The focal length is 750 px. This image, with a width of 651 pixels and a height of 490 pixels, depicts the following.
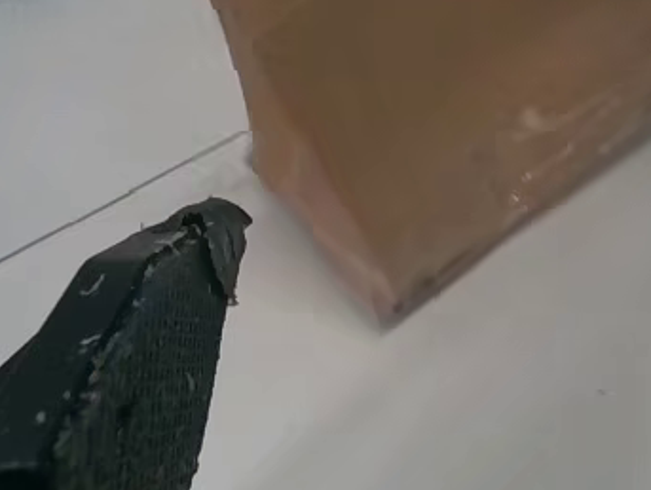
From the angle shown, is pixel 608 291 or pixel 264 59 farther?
pixel 608 291

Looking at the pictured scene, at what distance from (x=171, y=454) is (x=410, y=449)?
0.642ft

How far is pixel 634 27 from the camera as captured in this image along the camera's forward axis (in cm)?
27.8

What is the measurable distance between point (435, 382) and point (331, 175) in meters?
0.088

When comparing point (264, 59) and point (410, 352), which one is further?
point (410, 352)

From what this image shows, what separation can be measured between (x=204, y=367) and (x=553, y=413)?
0.204 metres

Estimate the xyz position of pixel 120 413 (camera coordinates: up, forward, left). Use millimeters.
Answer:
(-15, 72, 18)

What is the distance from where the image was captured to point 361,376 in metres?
0.287

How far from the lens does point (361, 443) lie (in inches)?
10.64

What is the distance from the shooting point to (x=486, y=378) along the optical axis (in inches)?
11.02

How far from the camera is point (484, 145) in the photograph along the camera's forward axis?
0.278m

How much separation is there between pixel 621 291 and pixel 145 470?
0.260 meters

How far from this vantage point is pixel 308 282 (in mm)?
315

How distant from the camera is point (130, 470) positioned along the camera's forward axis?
0.241 ft

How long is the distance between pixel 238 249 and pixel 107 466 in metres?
0.041

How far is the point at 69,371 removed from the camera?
0.068m

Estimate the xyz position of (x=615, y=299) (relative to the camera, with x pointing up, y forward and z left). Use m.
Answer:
(-0.023, 0.295, -0.117)

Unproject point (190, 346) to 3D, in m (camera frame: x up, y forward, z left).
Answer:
(-0.011, 0.089, 0.015)

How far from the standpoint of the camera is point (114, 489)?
71 millimetres

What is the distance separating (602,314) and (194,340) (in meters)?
0.237
